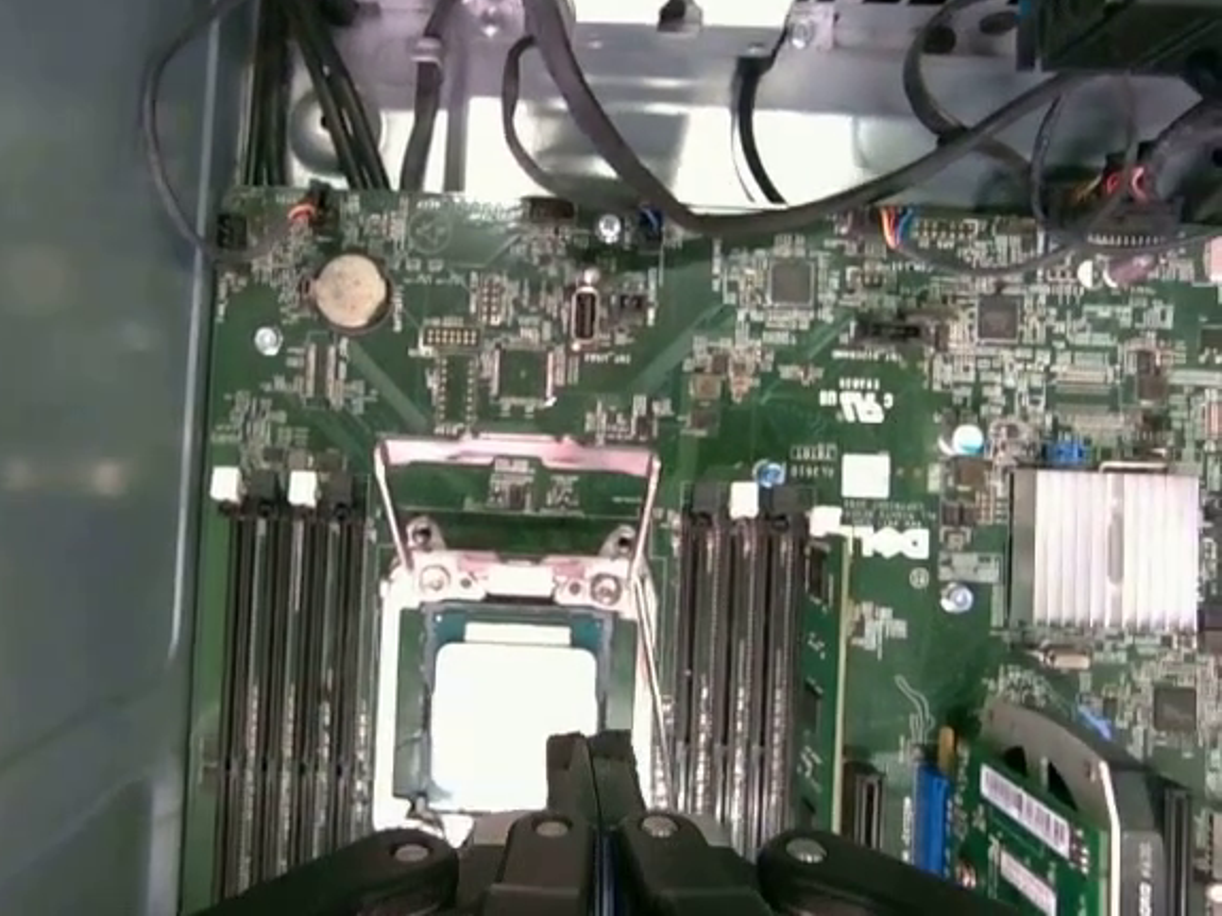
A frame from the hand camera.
Operator: is the finned heatsink at [1101, 543] less than 3 cm across
(Y/N)
Robot: N
Operator: In relation to the green motherboard at [785, 468], is the finned heatsink at [1101, 543] right or left in the image?
Robot: right
